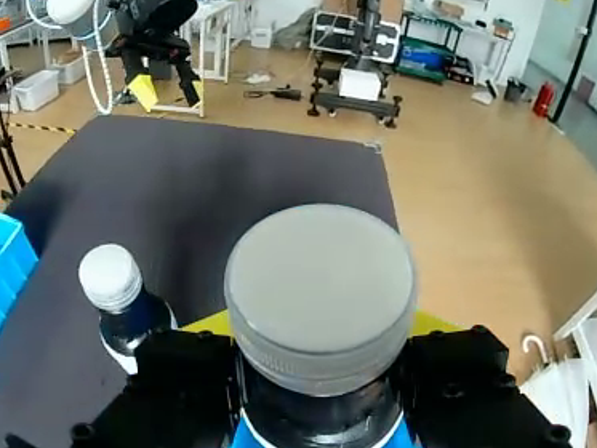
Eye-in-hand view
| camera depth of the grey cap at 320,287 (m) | 0.071 |
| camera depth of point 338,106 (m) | 2.354 |
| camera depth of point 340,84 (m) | 2.322 |
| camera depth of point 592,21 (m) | 2.099 |
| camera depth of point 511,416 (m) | 0.054 |
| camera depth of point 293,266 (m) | 0.075 |
